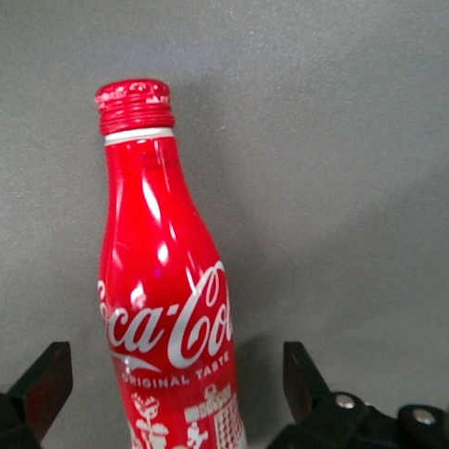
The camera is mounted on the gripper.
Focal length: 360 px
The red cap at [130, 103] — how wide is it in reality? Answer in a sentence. To grasp the red cap at [130, 103], the gripper must open about 1.6cm.
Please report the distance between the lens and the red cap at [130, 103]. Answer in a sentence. The distance between the lens and the red cap at [130, 103] is 12.4cm.
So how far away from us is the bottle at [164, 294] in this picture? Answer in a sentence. The z-distance from the camera to the bottle at [164, 294] is 12.3cm.
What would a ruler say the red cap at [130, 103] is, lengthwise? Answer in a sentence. The estimate for the length of the red cap at [130, 103] is 2.6cm.
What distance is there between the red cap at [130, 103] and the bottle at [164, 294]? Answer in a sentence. A string stretched from the red cap at [130, 103] to the bottle at [164, 294] would measure 6.7cm.
